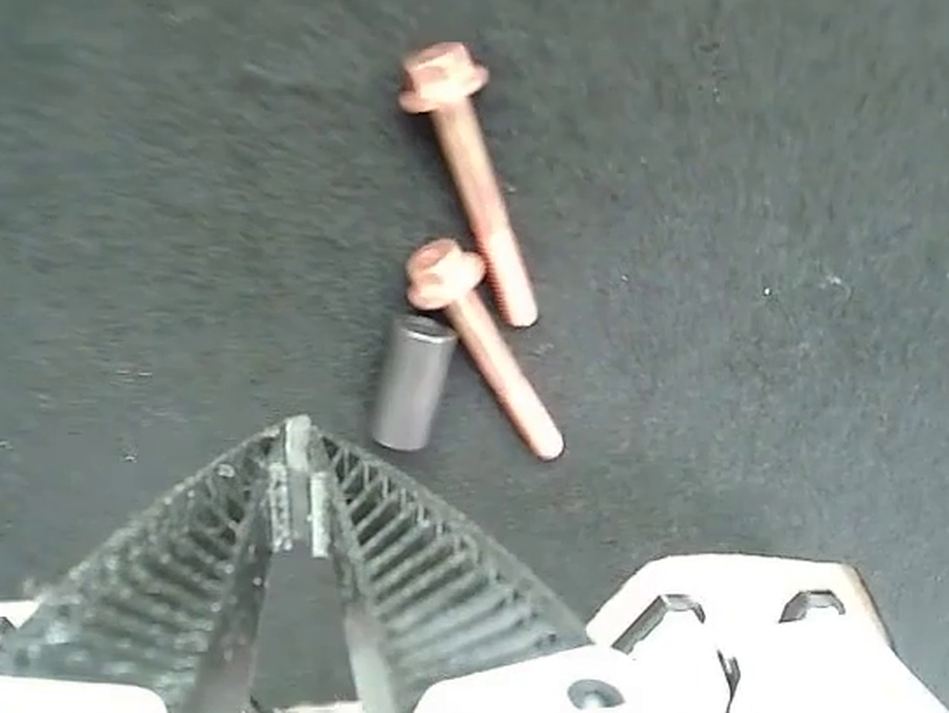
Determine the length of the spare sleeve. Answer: 0.04 m
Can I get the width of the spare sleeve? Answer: 0.02 m
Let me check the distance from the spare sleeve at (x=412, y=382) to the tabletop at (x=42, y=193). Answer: 0.10 m
